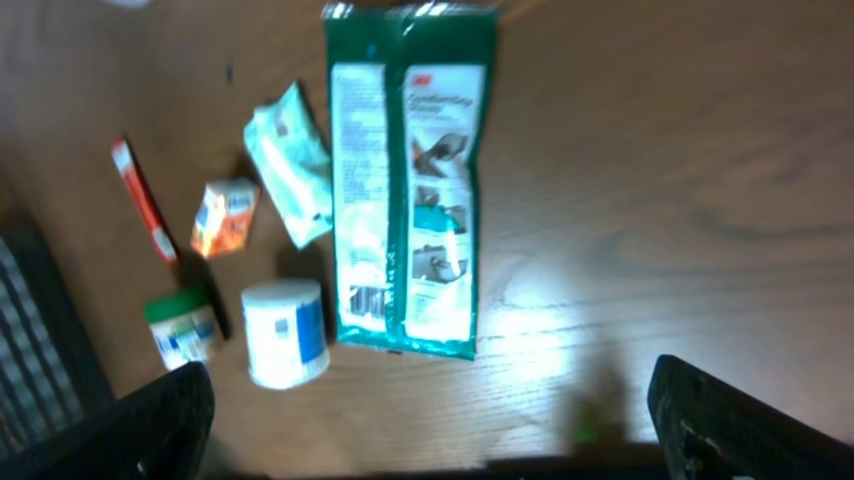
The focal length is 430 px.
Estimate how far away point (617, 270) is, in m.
0.340
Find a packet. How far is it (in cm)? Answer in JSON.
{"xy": [410, 52], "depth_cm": 34.9}
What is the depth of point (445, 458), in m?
0.449
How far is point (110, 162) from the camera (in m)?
0.529
